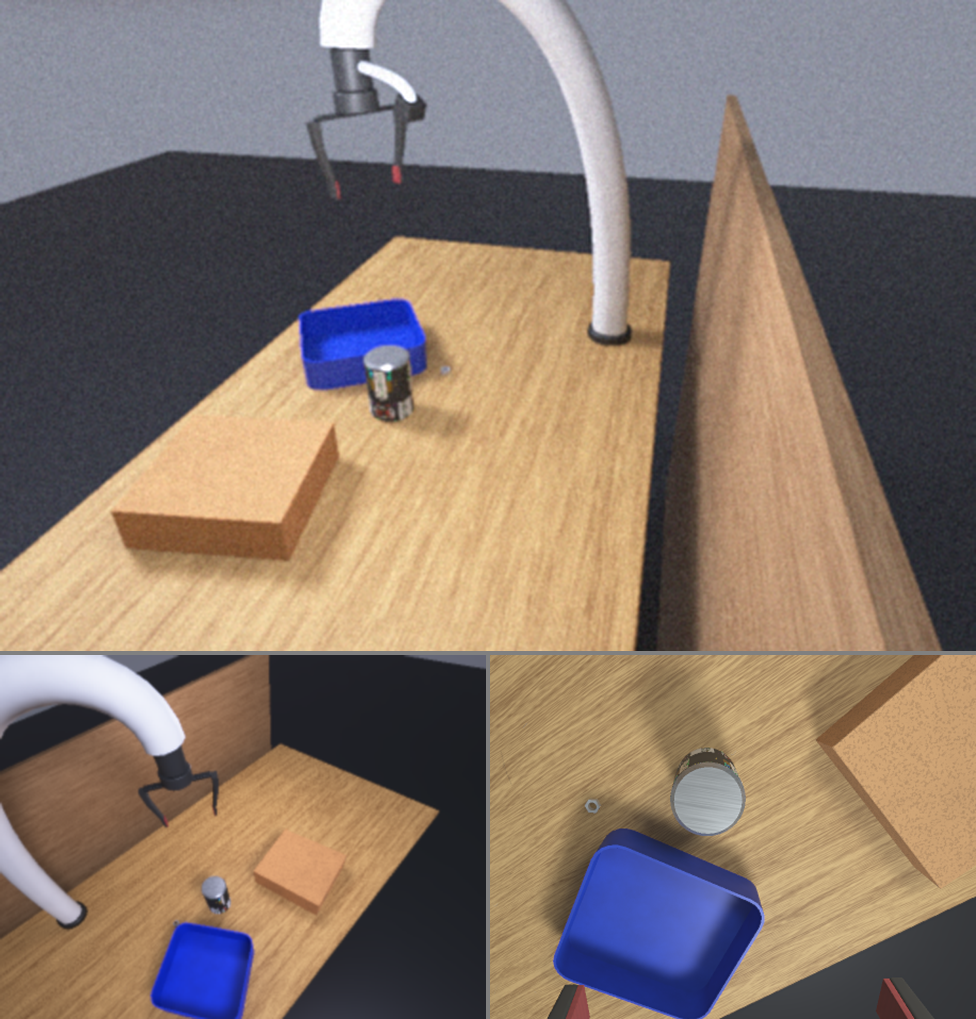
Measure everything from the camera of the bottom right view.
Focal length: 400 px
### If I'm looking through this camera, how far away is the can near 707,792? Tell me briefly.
Around 15 in.

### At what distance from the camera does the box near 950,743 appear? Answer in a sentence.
I'd estimate 17 in.

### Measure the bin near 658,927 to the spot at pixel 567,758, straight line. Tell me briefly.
10 in

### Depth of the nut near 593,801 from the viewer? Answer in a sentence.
The camera is 19 in from the nut near 593,801.

